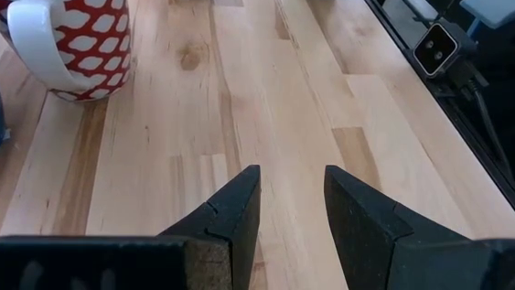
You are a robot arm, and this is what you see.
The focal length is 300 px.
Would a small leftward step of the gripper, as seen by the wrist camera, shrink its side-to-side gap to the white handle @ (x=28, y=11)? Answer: Yes
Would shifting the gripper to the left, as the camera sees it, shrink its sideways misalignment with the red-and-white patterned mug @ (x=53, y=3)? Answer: Yes
